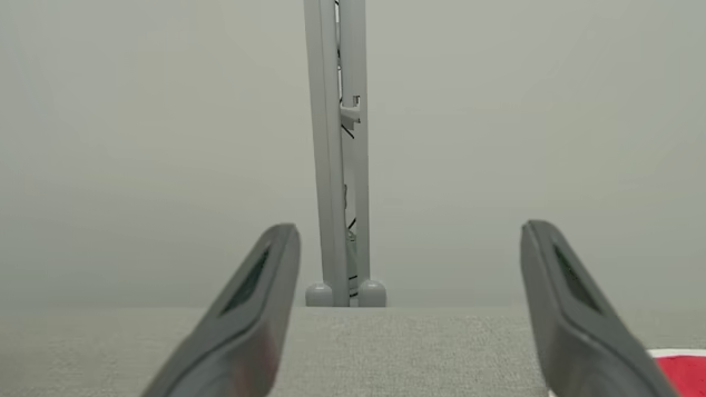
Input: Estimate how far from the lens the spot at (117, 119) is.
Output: 72.1cm
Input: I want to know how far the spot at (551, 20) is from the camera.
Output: 63.3cm
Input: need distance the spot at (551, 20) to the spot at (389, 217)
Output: 32.2cm
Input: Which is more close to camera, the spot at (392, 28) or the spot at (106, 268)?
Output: The spot at (392, 28)
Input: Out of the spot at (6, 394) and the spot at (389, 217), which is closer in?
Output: The spot at (6, 394)
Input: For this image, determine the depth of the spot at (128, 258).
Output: 78.5cm
